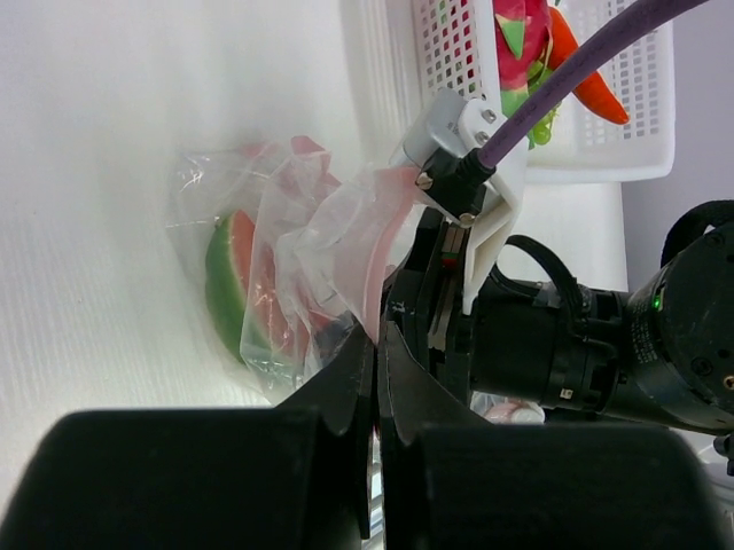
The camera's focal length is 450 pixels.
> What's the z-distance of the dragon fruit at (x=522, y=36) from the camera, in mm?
Roughly 346mm.
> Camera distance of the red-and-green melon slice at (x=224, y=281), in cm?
I'd say 28cm.
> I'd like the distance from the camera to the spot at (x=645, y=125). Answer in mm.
Its depth is about 527mm.
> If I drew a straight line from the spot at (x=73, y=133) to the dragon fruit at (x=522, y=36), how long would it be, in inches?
I'd say 13in.
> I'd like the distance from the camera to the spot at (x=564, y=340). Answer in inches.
The camera is 7in from the spot at (x=564, y=340).
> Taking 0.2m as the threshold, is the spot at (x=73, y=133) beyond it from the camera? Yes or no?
yes
